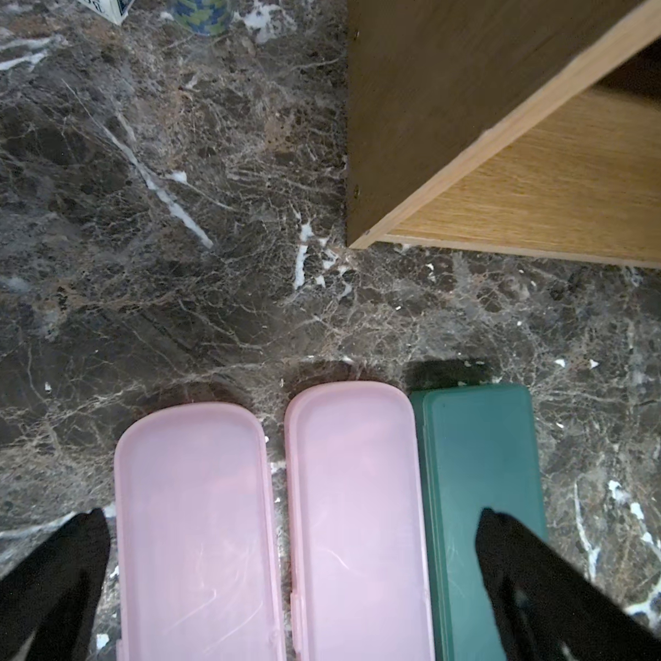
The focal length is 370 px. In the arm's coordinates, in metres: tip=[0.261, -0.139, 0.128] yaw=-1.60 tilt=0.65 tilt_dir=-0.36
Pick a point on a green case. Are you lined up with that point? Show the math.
Green case: pixel (479, 460)
Spot straight below the gripper: (253, 453)
Error right in the picture ≈ 0.127 m
Error up in the picture ≈ -0.007 m
Picture right, in the arm's axes = (cos(yaw), sin(yaw)) = (cos(-1.60), sin(-1.60)) = (-0.029, -1.000)
Picture up, in the arm's axes = (-sin(yaw), cos(yaw)) = (1.000, -0.029)
Move = error right · picture right + error up · picture up = 0.127 · (-0.029, -1.000) + (-0.007) · (1.000, -0.029) = (-0.011, -0.127) m
New position = tip + move = (0.261, -0.139) + (-0.011, -0.127) = (0.250, -0.266) m
Distance to move = √((-0.011)² + (-0.127)²) = 0.127 m
Lined up (within 0.02 m)? 0.127 ≥ 0.02, so no
